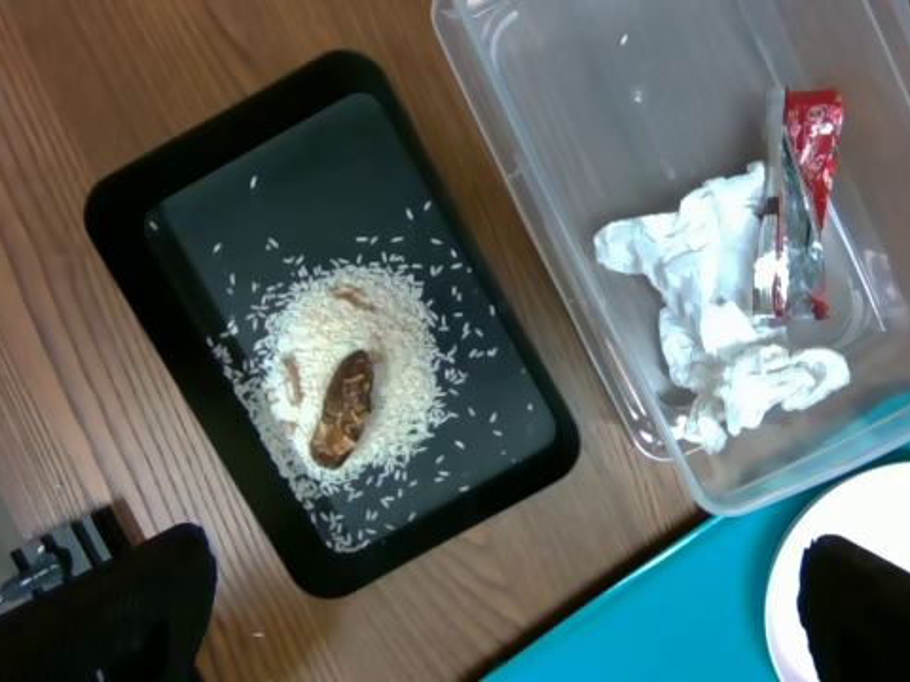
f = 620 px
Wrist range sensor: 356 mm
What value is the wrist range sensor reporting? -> The wrist range sensor reports 356 mm.
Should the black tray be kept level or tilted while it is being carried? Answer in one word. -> Level
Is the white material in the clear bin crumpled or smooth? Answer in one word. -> Crumpled
Work out how long the black tray @ (131, 211) is. In millimetres, please. -> I'd put the black tray @ (131, 211) at 282 millimetres.
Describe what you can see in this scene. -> A black tray on a brown wood-grain surface holds a pile of small white grains with a brown, wrinkled oblong object on top. Beside it is a clear plastic bin with crumpled white material and a red and silver wrapper inside. Part of a bright blue surface and a white round object show at the lower right.
Teleop here, how wide is the black tray @ (131, 211) so I can set the jaws (millimetres)? -> 193 millimetres wide.
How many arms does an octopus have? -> An octopus has eight arms.
